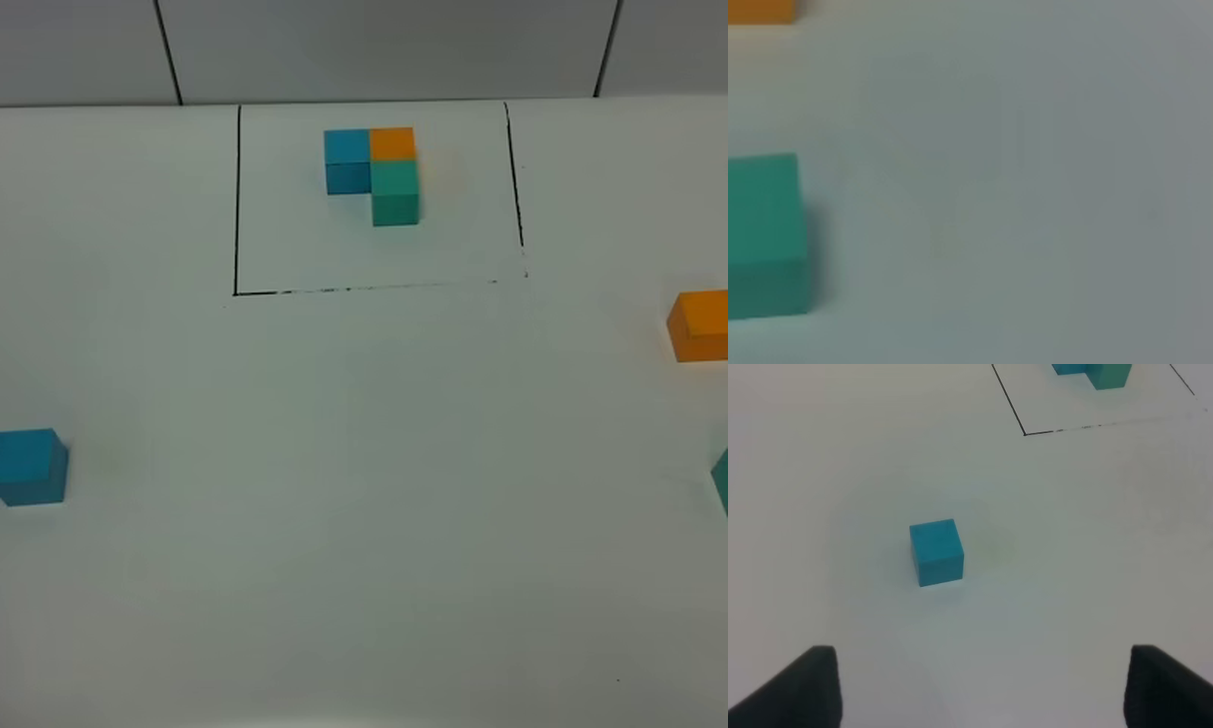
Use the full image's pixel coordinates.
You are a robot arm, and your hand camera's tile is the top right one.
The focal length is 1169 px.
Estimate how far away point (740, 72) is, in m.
0.46
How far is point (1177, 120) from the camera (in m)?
0.45
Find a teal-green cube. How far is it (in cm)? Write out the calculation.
Position in the image: (744, 237)
Endpoints: (737, 158), (751, 318)
Apparent size = sqrt((751 - 737)^2 + (318 - 158)^2) = 161 px
Physical size: about 5.4 cm
Depth = focal length * physical size / apparent size = 1169 * 5.4 / 161 = 39.2 cm
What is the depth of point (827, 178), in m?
0.43
